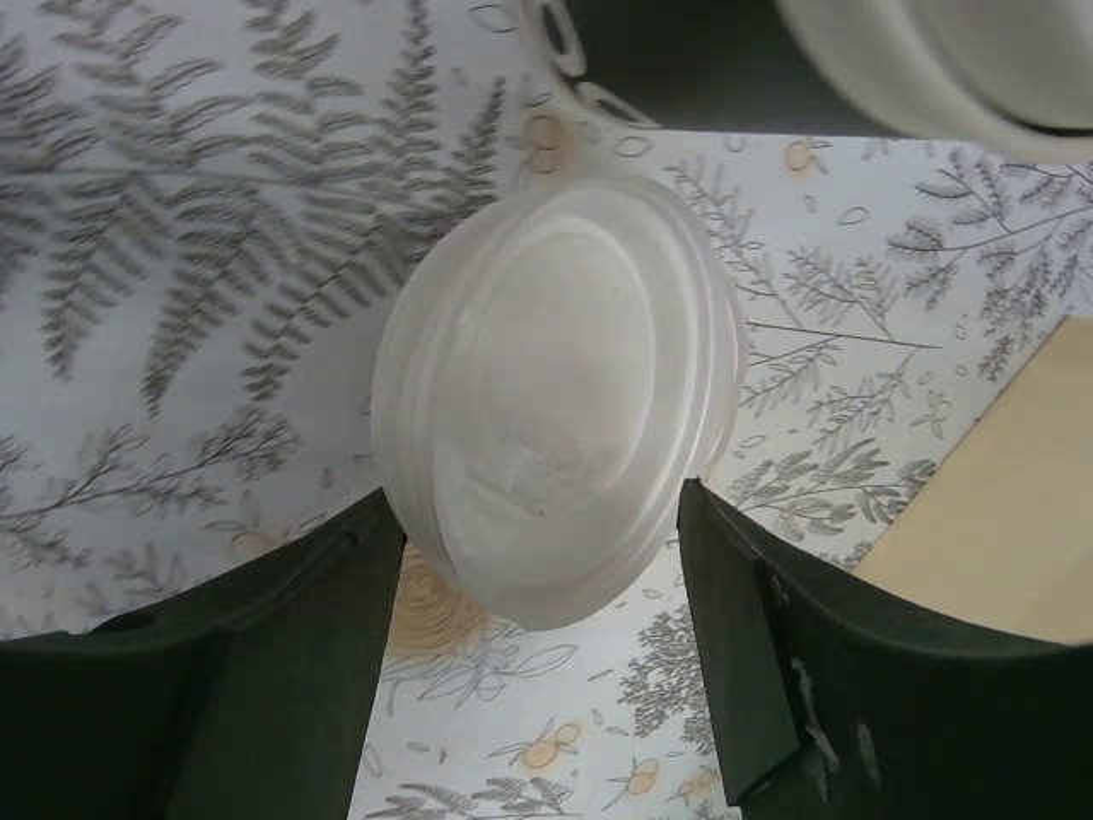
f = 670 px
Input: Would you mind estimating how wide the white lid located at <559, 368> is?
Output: 8.1 centimeters
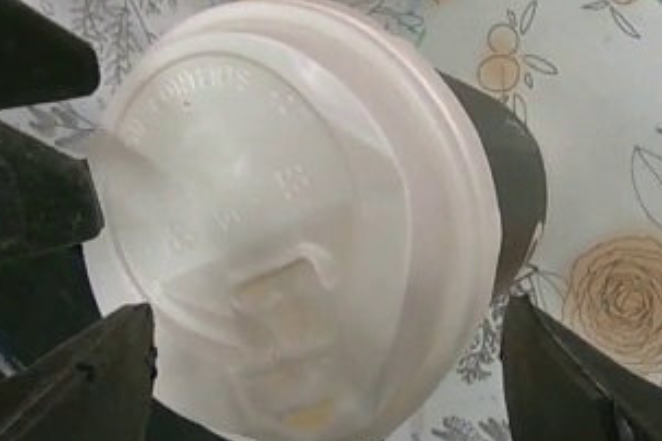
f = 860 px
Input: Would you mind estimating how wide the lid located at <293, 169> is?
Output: 8.4 centimeters
